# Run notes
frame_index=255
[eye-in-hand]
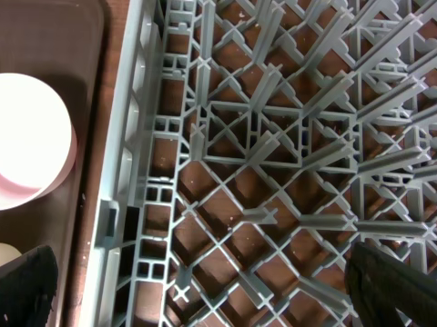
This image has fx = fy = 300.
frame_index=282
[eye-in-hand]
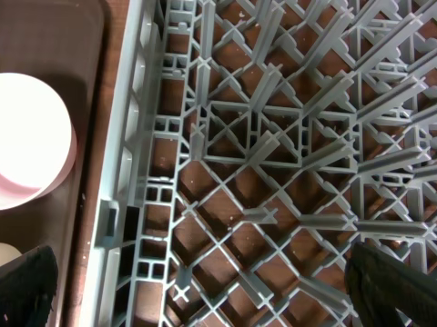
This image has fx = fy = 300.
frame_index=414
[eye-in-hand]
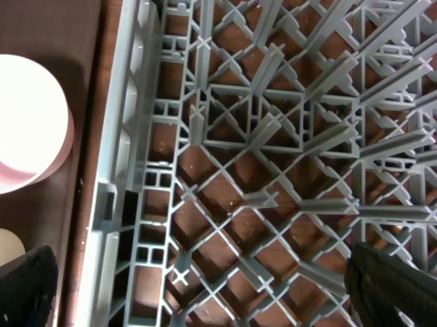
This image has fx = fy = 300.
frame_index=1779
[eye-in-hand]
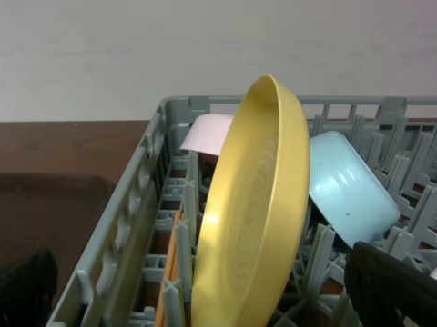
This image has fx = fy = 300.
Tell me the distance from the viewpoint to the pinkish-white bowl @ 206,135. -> Roughly 32.7 cm from the viewpoint.
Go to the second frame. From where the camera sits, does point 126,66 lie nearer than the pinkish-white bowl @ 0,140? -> yep
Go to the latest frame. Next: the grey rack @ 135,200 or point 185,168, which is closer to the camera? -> The grey rack @ 135,200.
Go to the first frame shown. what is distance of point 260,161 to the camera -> Depth: 26.8 cm.
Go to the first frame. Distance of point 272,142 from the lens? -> Somewhere near 20.7 cm.
